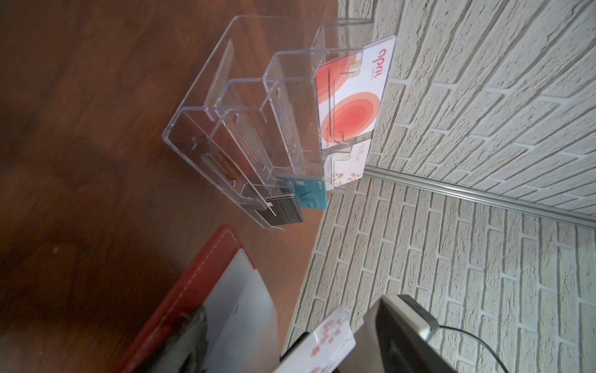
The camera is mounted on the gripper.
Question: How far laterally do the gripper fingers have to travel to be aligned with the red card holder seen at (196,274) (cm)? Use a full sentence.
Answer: With respect to the gripper tips, the lateral displacement of the red card holder seen at (196,274) is 4.0 cm left.

